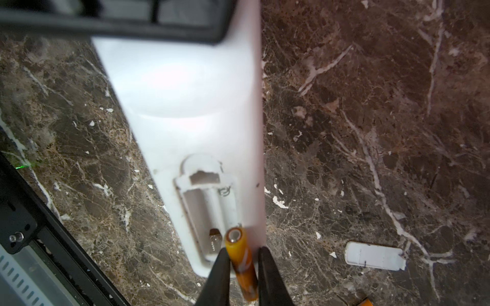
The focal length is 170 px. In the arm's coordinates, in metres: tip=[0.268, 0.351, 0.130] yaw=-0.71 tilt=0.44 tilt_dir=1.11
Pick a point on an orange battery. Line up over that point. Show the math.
Orange battery: at (235, 238)
Where the gripper would land: (241, 257)
Offset right in the image: about 0.001 m
Offset up in the image: about 0.019 m
Image right, in the arm's axes = (cos(yaw), sin(yaw)) = (cos(-0.71), sin(-0.71)) = (0.758, -0.652)
Image up, in the arm's axes = (-sin(yaw), cos(yaw)) = (0.652, 0.758)
Move = offset right * image right + offset up * image up = 0.001 * (0.758, -0.652) + 0.019 * (0.652, 0.758) = (0.013, 0.014) m
Target = tip + move = (0.268, 0.351) + (0.013, 0.014) = (0.281, 0.365) m
Distance to move = sqrt(0.013^2 + 0.014^2) = 0.019 m
Lined up already (within 0.02 m)? 0.019 < 0.02, so yes
